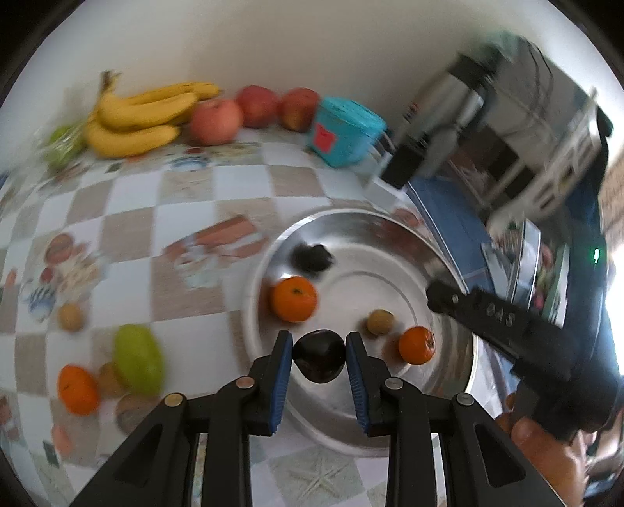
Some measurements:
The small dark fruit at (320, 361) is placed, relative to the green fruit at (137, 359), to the right in this shot.
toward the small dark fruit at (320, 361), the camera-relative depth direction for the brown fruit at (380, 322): closer
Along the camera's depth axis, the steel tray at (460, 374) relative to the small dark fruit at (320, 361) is farther.
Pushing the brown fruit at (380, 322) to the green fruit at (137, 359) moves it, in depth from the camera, closer
